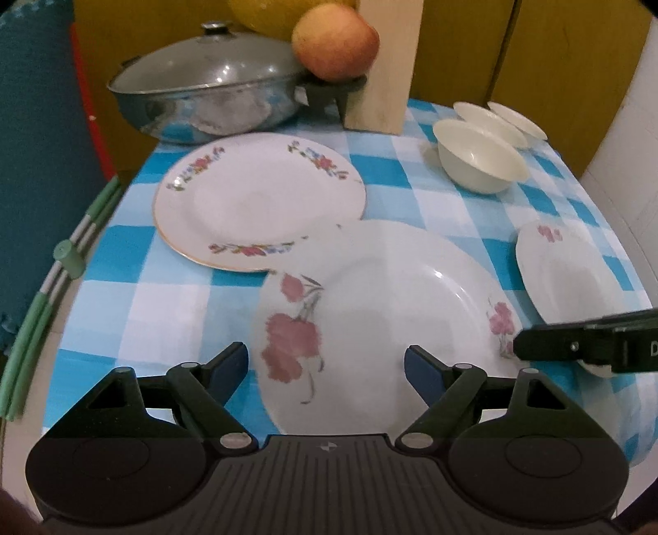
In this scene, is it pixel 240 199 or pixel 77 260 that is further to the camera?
pixel 77 260

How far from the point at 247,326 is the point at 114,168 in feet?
2.083

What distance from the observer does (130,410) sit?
0.062 metres

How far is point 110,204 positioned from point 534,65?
3.078ft

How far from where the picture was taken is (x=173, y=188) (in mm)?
224

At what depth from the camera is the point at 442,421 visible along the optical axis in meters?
0.070

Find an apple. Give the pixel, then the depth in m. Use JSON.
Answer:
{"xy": [335, 41], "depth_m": 0.199}

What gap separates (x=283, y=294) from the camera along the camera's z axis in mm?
171

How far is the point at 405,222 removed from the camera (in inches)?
9.86

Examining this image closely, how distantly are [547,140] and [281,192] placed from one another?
60.2 centimetres

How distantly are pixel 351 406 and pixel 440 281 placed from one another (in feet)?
0.350

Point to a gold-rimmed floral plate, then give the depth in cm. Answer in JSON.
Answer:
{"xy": [258, 197], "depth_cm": 23.7}

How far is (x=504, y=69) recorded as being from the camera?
1.236 feet

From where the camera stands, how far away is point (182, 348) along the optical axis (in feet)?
0.537

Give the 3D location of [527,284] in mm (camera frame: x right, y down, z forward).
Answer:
(157, 4, 207)

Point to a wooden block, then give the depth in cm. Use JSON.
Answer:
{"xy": [382, 66], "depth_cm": 28.0}

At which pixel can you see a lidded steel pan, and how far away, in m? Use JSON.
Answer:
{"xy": [205, 103], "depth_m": 0.223}

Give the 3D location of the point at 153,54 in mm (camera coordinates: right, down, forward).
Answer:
(-217, -277, 256)

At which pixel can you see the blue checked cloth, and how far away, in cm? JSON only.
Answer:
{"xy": [144, 304], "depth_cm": 17.6}

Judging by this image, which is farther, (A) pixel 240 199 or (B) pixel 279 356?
(A) pixel 240 199

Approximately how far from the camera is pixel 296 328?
164mm

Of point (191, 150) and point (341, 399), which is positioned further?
point (191, 150)
